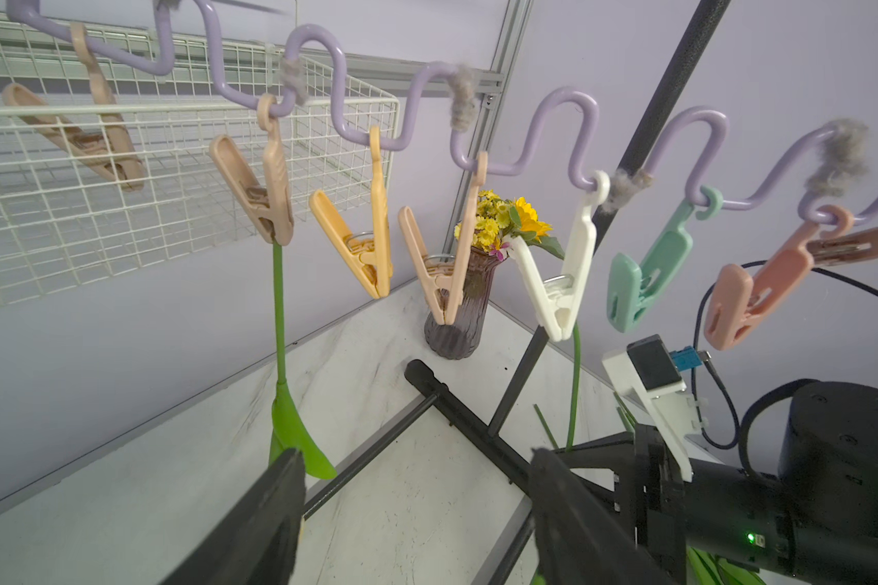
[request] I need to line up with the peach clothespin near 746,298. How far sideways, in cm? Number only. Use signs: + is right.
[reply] 16.8
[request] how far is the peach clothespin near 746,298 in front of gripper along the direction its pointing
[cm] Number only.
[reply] 9.1
